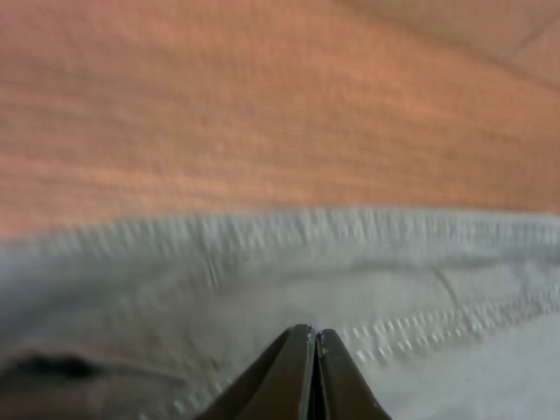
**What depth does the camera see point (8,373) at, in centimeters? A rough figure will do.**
9 cm.

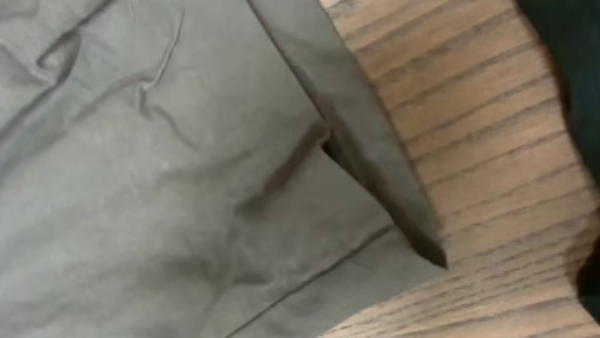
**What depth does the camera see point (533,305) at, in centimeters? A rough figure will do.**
20 cm.

